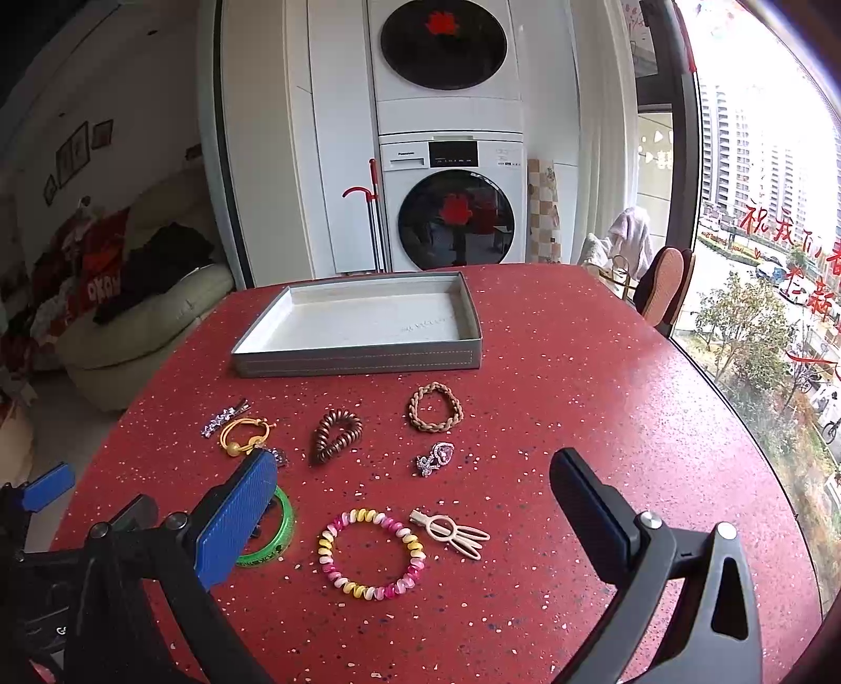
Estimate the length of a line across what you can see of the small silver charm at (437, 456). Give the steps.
Actual size ≈ 3.5 cm
Edges: (416, 471), (453, 445)
Size in pixels = sqrt((453 - 416)^2 + (471 - 445)^2) = 45 px
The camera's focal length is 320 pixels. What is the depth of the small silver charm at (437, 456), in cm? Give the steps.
Depth = focal length * actual size / size in pixels = 320 * 3.5 / 45 = 24.9 cm
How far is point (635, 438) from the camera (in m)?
0.24
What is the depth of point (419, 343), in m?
0.33
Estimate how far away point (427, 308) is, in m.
0.47
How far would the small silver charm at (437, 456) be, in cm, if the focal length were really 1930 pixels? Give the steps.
Depth = focal length * actual size / size in pixels = 1930 * 3.5 / 45 = 150.1 cm
